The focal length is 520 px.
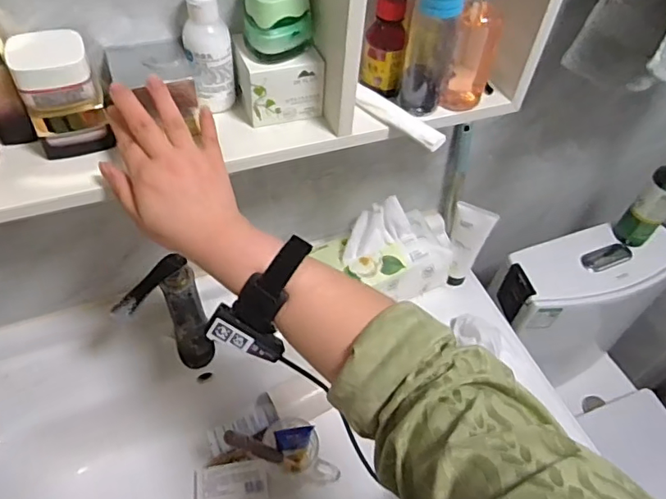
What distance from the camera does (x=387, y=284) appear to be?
2.455 ft

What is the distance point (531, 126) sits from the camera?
887mm

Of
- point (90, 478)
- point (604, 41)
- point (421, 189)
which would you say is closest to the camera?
point (604, 41)

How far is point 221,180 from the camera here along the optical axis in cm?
46.4

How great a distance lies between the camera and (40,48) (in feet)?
1.45

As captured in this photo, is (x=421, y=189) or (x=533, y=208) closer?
(x=421, y=189)

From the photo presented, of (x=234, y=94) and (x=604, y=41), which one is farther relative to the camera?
(x=604, y=41)

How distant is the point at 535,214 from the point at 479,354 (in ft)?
2.26

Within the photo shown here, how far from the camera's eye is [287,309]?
0.43 m

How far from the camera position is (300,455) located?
0.77 metres

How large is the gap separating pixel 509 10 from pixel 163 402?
70.7cm

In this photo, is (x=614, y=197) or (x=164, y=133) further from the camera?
(x=614, y=197)

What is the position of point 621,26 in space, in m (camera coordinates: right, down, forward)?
(0.339, -0.262, 0.610)

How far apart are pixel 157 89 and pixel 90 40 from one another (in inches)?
3.74

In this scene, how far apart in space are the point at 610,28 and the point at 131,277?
2.277ft

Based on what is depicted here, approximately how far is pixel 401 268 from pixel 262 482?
37.1cm

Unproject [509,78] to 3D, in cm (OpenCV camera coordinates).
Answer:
(20.1, -19.5, 59.1)

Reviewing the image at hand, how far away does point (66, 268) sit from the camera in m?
0.70

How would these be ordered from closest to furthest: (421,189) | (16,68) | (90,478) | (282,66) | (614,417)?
(16,68) → (282,66) → (90,478) → (421,189) → (614,417)

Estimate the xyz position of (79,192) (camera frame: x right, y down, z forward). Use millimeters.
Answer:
(-226, -51, 462)

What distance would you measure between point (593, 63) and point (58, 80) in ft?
2.01

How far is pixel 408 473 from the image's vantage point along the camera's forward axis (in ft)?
1.16

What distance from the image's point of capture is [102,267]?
2.349ft
